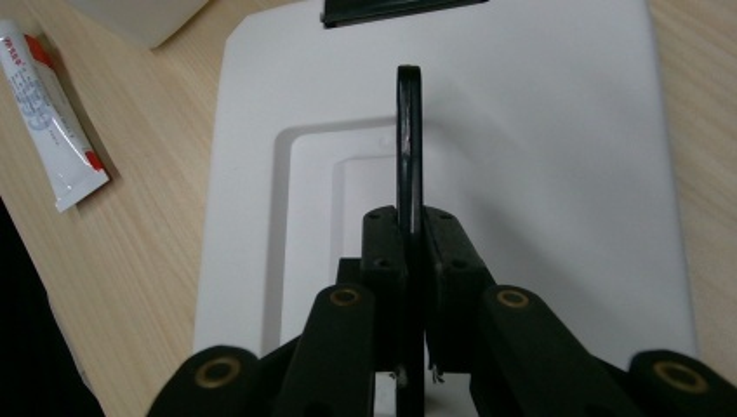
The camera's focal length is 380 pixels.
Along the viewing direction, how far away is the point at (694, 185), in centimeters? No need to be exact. about 15 centimeters
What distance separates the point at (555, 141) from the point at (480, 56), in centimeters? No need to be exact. about 4 centimeters
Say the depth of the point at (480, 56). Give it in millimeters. about 147 millimeters
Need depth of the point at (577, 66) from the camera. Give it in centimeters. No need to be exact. about 14 centimeters
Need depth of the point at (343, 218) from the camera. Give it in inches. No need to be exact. about 6 inches
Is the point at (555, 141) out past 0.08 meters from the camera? yes
